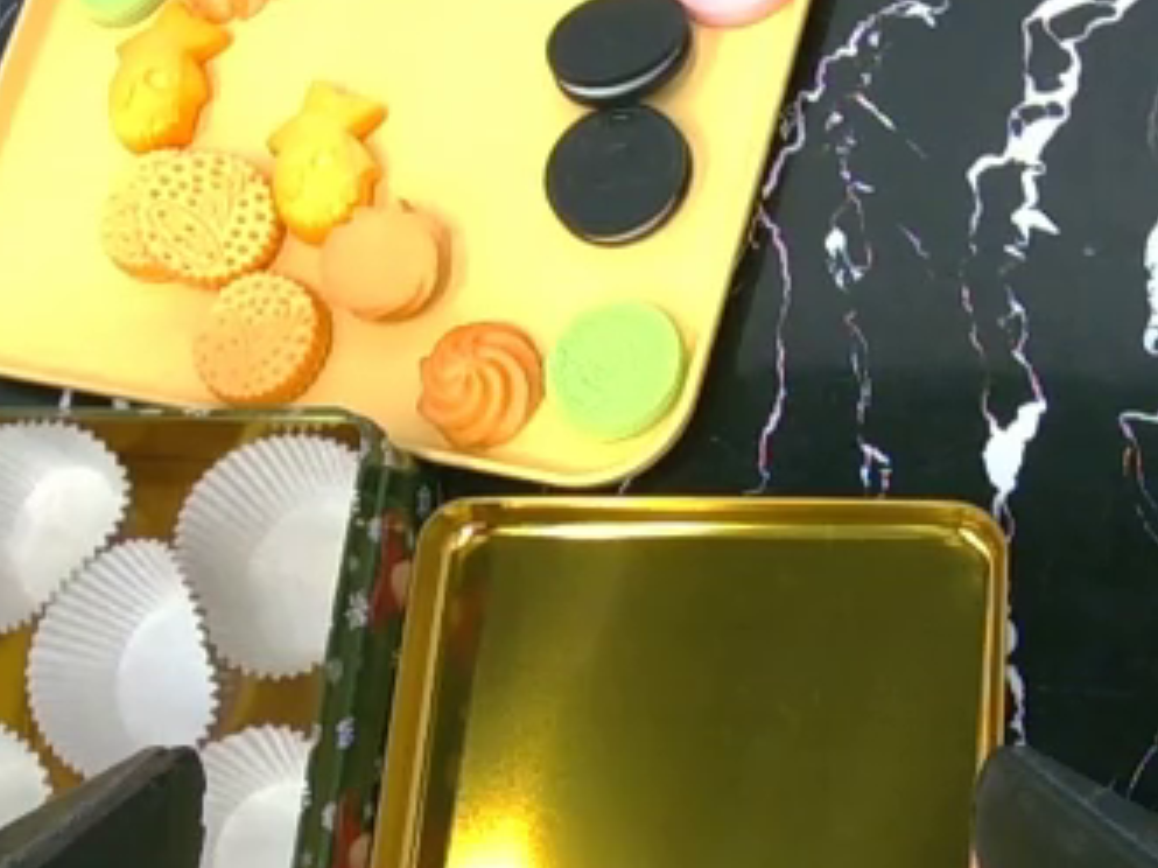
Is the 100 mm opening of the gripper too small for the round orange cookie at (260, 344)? no
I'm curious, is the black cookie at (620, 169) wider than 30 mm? yes
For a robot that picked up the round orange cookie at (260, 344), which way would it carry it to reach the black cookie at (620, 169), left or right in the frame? right
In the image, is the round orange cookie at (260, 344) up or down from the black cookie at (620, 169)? down
